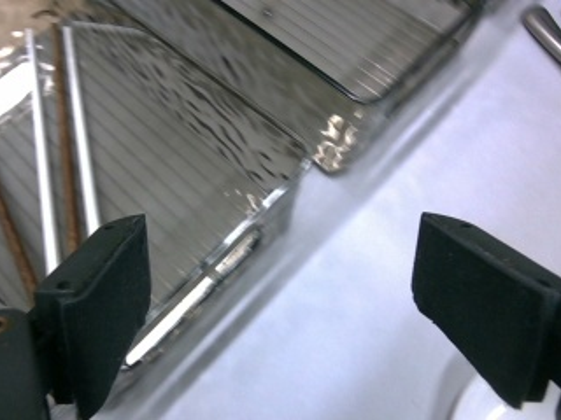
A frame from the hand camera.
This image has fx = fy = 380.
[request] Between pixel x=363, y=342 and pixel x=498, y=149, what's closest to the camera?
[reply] Pixel x=363, y=342.
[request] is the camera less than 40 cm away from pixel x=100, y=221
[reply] Yes.
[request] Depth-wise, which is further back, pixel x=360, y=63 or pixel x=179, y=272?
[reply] Pixel x=360, y=63.
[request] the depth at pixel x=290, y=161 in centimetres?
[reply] 18.1 cm.
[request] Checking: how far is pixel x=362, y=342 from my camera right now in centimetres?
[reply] 20.8 cm.
